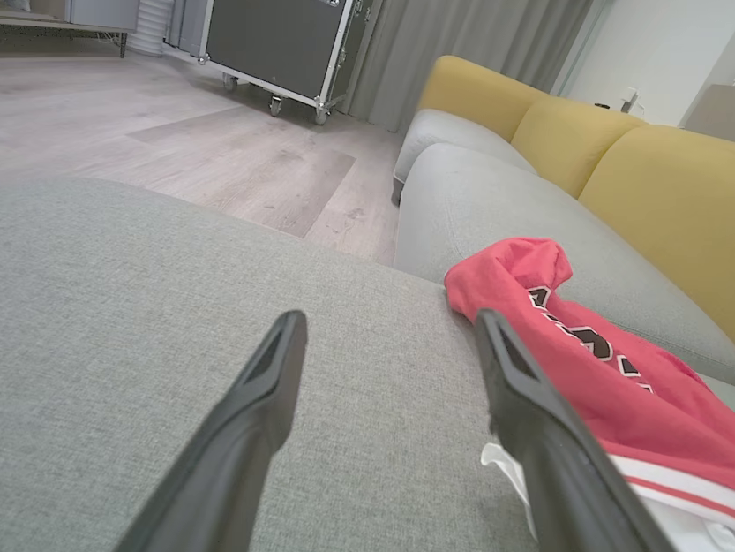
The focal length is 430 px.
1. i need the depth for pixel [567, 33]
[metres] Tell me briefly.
Somewhere near 3.14 m.
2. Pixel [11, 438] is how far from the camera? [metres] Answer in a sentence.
It's about 0.16 m away.
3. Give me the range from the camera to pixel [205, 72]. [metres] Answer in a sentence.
The camera is 2.89 m from pixel [205, 72].
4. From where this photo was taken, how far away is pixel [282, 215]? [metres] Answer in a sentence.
It's 1.36 m away.
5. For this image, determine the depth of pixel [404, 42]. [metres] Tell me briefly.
3.25 m from the camera.
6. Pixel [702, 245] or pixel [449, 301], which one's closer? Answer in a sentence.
Pixel [449, 301] is closer.
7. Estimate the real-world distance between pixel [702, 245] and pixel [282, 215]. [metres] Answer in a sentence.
My estimate is 1.10 m.
